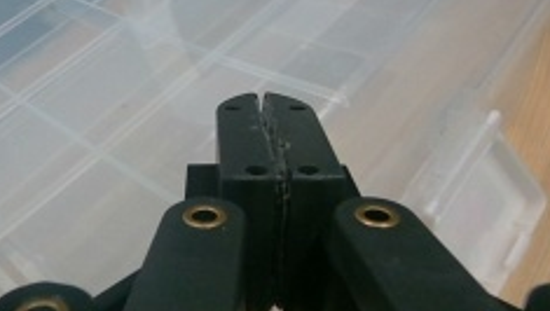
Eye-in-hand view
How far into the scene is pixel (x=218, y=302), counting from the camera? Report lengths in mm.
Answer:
About 60 mm.
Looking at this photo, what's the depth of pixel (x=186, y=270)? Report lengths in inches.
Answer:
About 2.5 in.
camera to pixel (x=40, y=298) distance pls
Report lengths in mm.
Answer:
About 60 mm.
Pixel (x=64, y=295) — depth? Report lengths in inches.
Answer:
About 2.4 in.
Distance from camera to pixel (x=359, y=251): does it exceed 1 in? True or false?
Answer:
True.
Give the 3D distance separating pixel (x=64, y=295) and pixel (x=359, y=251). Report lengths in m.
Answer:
About 0.039 m.
